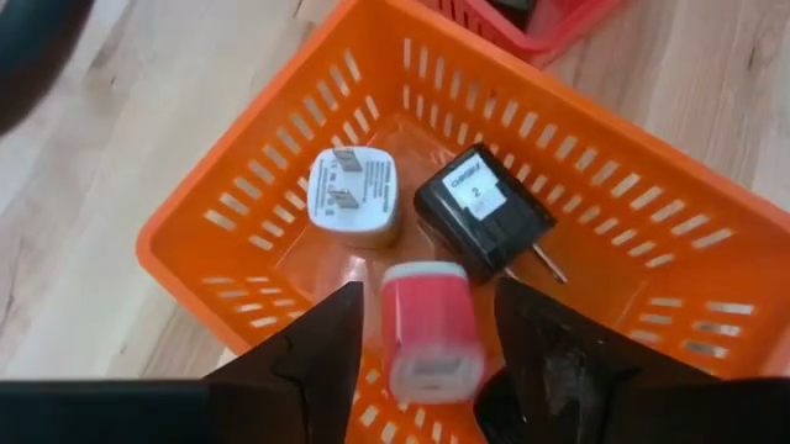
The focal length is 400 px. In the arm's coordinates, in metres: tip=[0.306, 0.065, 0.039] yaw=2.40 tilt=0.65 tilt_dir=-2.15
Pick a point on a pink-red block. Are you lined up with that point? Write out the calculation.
Pink-red block: at (426, 327)
Spot straight below the gripper: (435, 298)
Error right in the picture ≈ -0.002 m
Error up in the picture ≈ -0.008 m
Picture right, in the arm's axes = (cos(yaw), sin(yaw)) = (cos(2.40), sin(2.40)) = (-0.737, 0.675)
Picture up, in the arm's axes = (-sin(yaw), cos(yaw)) = (-0.675, -0.737)
Move = error right × picture right + error up × picture up = -0.002 × (-0.737, 0.675) + (-0.008) × (-0.675, -0.737) = (0.007, 0.005) m
Goal = tip + move = (0.306, 0.065) + (0.007, 0.005) = (0.313, 0.070) m
Length of the move = √(0.007² + 0.005²) = 0.009 m
Lined up (within 0.02 m)? 0.009 < 0.02, so yes
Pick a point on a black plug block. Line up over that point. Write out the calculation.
Black plug block: at (482, 216)
Spot straight below the gripper: (435, 298)
Error right in the picture ≈ 0.016 m
Error up in the picture ≈ 0.028 m
Picture right, in the arm's axes = (cos(yaw), sin(yaw)) = (cos(2.40), sin(2.40)) = (-0.737, 0.675)
Picture up, in the arm's axes = (-sin(yaw), cos(yaw)) = (-0.675, -0.737)
Move = error right × picture right + error up × picture up = 0.016 × (-0.737, 0.675) + 0.028 × (-0.675, -0.737) = (-0.031, -0.010) m
Goal = tip + move = (0.306, 0.065) + (-0.031, -0.010) = (0.275, 0.055) m
Length of the move = √((-0.031)² + (-0.010)²) = 0.033 m
Lined up to begin with (within 0.02 m)? 0.033 ≥ 0.02, so no
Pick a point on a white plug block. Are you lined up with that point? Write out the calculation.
White plug block: at (352, 191)
Spot straight below the gripper: (435, 298)
Error right in the picture ≈ -0.028 m
Error up in the picture ≈ 0.038 m
Picture right, in the arm's axes = (cos(yaw), sin(yaw)) = (cos(2.40), sin(2.40)) = (-0.737, 0.675)
Picture up, in the arm's axes = (-sin(yaw), cos(yaw)) = (-0.675, -0.737)
Move = error right × picture right + error up × picture up = -0.028 × (-0.737, 0.675) + 0.038 × (-0.675, -0.737) = (-0.005, -0.047) m
Goal = tip + move = (0.306, 0.065) + (-0.005, -0.047) = (0.301, 0.018) m
Length of the move = √((-0.005)² + (-0.047)²) = 0.047 m
Lined up (within 0.02 m)? 0.047 ≥ 0.02, so no
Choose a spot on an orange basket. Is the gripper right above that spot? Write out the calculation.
Orange basket: at (247, 185)
Spot straight below the gripper: (435, 298)
Error right in the picture ≈ -0.062 m
Error up in the picture ≈ 0.040 m
Picture right, in the arm's axes = (cos(yaw), sin(yaw)) = (cos(2.40), sin(2.40)) = (-0.737, 0.675)
Picture up, in the arm's axes = (-sin(yaw), cos(yaw)) = (-0.675, -0.737)
Move = error right × picture right + error up × picture up = -0.062 × (-0.737, 0.675) + 0.040 × (-0.675, -0.737) = (0.019, -0.071) m
Goal = tip + move = (0.306, 0.065) + (0.019, -0.071) = (0.325, -0.006) m
Length of the move = √(0.019² + (-0.071)²) = 0.073 m
Lined up (within 0.02 m)? 0.073 ≥ 0.02, so no
